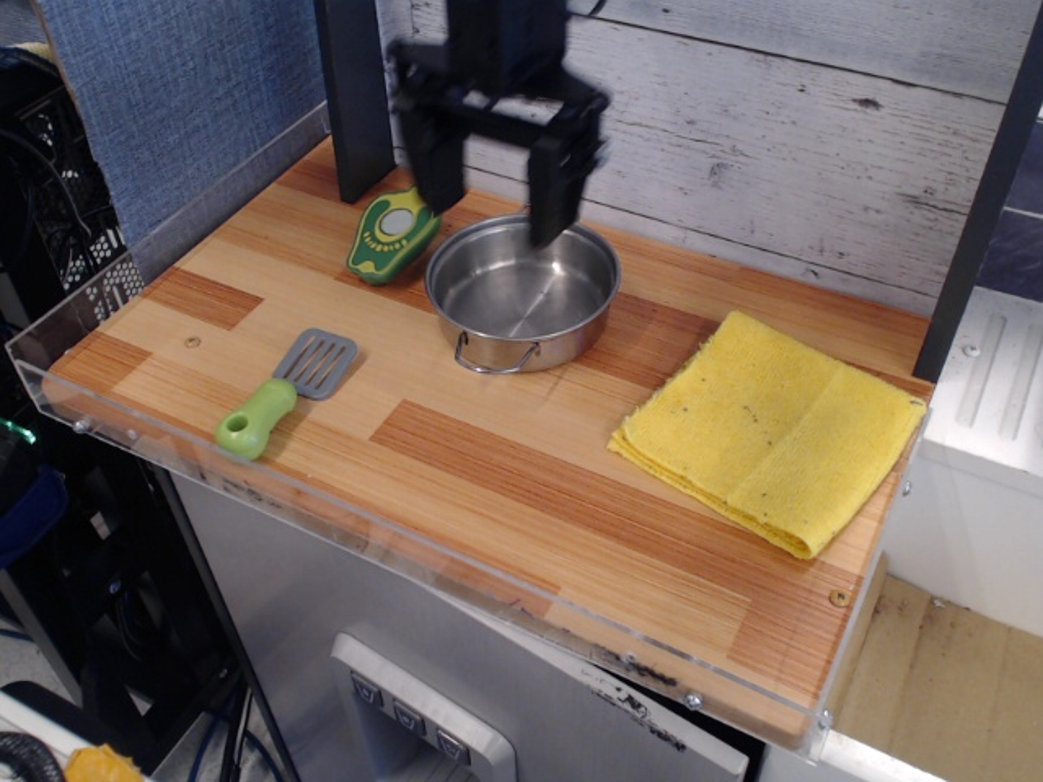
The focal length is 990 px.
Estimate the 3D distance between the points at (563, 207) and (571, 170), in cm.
2.7
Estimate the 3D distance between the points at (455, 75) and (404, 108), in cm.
3.1
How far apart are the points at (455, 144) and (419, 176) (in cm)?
2.3
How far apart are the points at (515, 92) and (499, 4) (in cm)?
3.3
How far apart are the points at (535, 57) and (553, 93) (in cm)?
2.3
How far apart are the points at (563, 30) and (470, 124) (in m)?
0.052
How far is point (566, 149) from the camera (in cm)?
37.7
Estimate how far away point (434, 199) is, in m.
0.431
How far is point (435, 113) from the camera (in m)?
0.409
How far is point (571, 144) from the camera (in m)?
0.379
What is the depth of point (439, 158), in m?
0.423
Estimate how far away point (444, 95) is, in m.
0.413
